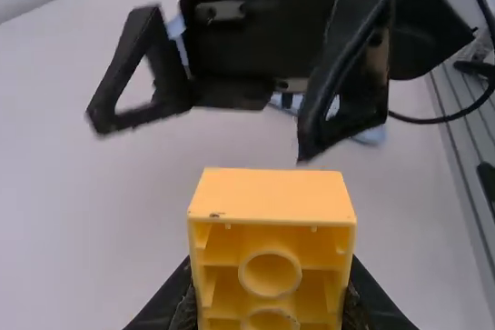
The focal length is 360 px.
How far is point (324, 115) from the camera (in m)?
0.12
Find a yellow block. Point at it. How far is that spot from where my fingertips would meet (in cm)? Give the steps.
Where the fingertips would meet: pixel (258, 270), depth ≈ 9.5 cm
Yellow block: pixel (272, 233), depth ≈ 7.4 cm
Ahead = object depth - fingertip depth = 7.4 - 9.5 = -2.1 cm
Right of the fingertips ≈ 0.3 cm
Down from the fingertips ≈ -1.5 cm
Distance = sqrt(ahead^2 + right^2 + down^2) = sqrt((-2.1)^2 + 0.3^2 + (-1.5)^2) = 2.6 cm
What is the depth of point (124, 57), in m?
0.16
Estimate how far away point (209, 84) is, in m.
0.21
